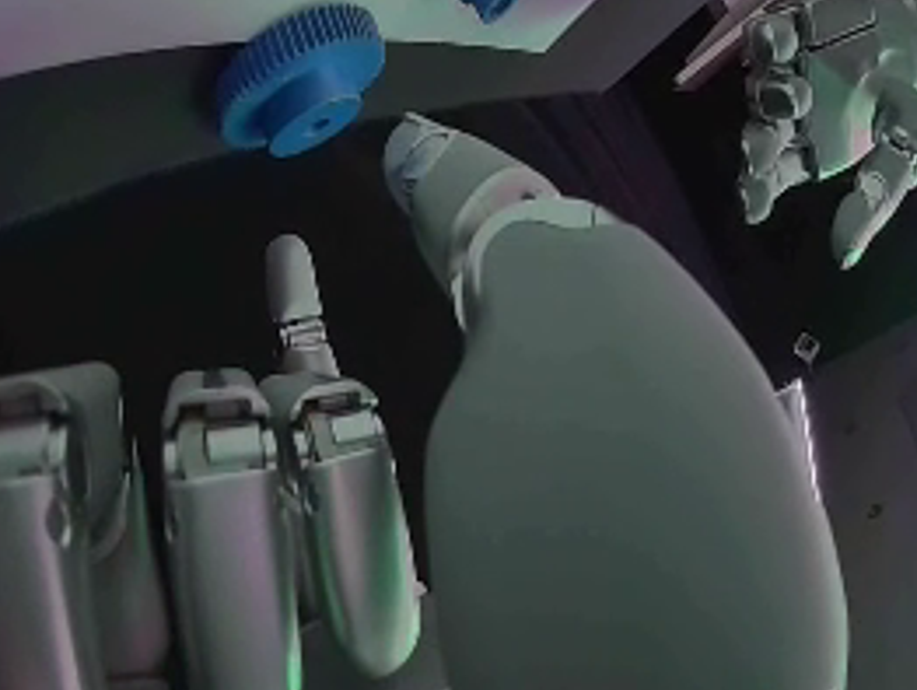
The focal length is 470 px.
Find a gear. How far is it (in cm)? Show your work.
Position in the image: (299, 75)
Endpoints: (217, 124), (383, 41)
Size in pixels = √((383 − 217)² + (124 − 41)²) = 186 px
True size ≈ 5.8 cm
Depth = focal length × true size / size in pixels = 470 × 5.8 / 186 = 14.7 cm
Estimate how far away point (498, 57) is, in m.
0.277
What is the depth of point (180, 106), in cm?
13.6
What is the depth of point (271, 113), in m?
0.143
